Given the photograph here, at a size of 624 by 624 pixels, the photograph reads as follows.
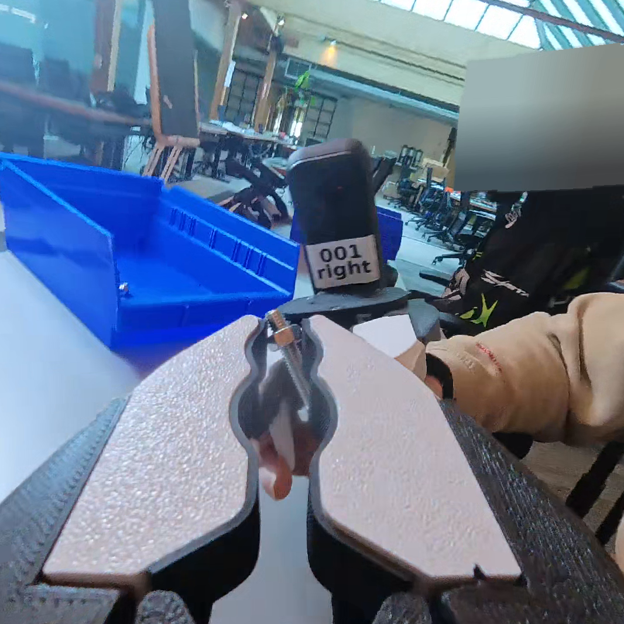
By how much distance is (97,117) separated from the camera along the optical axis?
2.99 meters

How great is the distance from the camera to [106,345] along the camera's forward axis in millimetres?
397

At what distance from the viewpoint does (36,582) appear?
0.06m

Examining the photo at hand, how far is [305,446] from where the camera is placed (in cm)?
16.4

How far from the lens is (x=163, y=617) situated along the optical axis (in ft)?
0.17

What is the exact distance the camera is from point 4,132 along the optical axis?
320.9cm

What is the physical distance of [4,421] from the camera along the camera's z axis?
27.9cm

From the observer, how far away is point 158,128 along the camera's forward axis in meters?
1.08

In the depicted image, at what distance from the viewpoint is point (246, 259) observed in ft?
1.82
